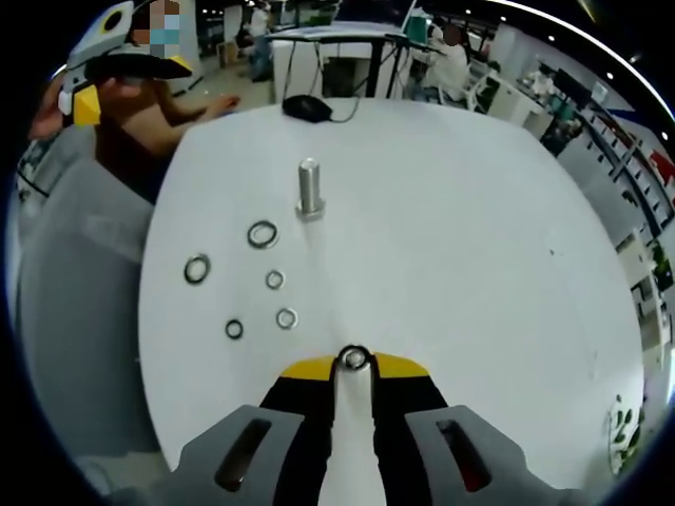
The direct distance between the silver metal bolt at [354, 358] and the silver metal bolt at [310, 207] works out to 6.3 inches.
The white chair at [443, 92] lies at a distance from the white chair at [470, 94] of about 9.8 inches.
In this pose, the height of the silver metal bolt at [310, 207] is 2.6 inches.
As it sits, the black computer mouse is 1.3 inches tall.
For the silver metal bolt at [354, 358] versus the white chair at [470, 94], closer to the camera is the silver metal bolt.
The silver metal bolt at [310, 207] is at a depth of 8.9 inches.
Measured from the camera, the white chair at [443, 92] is 53.4 inches away.
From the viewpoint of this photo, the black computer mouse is 13.4 inches away.
